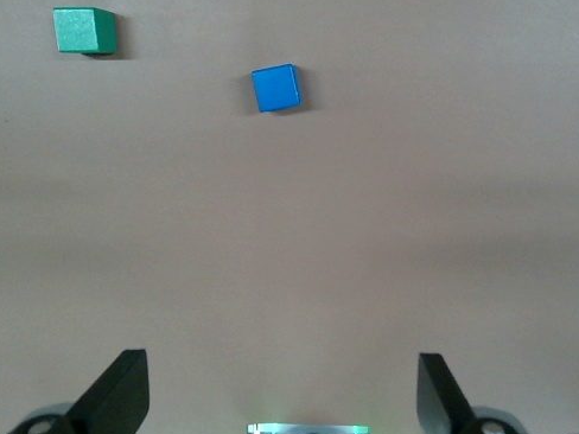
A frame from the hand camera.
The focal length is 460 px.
(1) If the block at (x=84, y=29) started tipping sideways toward the small solid blue cube at (x=274, y=82), which side of the block at (x=84, y=29), right or left as the camera sees it, would need a brace?
a: left
b: right
Solution: b
(2) Suppose the small solid blue cube at (x=274, y=82) leans over sideways onto the block at (x=84, y=29). Which side of the small solid blue cube at (x=274, y=82) should be propped, right or left, camera's view?
a: right
b: left
Solution: b
